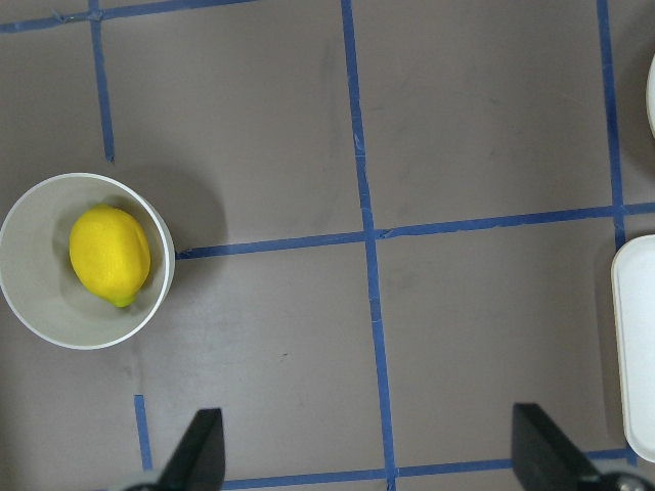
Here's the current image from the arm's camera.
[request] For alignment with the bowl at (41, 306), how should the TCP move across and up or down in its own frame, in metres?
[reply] left 0.276 metres; down 0.028 metres
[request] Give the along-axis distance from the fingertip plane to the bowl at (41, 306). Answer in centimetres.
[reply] 27.2 centimetres
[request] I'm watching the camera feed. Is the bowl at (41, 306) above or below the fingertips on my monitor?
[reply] above
